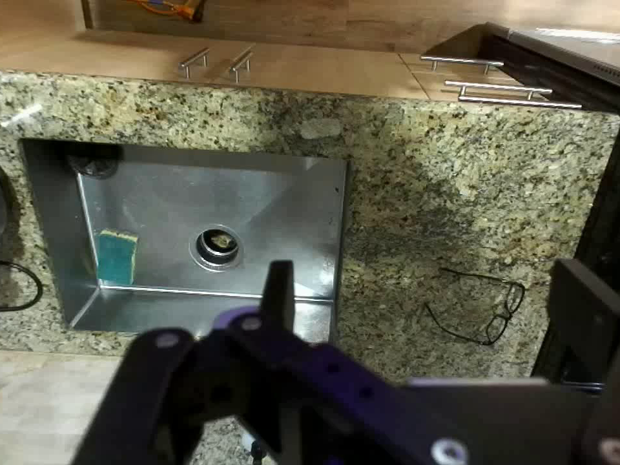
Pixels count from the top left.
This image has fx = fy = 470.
The Euclidean distance from the spot at pixel <28, 394> to the desk at <475, 161> measures 87.2 centimetres.
Taking the desk at <475, 161> as the reference, the spot at pixel <28, 394> is farther away by 15.8 centimetres.
From the lens, the spot at pixel <390, 47> is about 145.3 centimetres away.
The depth of the spot at pixel <169, 101> is 70.8 centimetres.
From the camera's viewpoint, the farther of the spot at pixel <183, 267> and the spot at pixel <54, 414> is the spot at pixel <183, 267>.
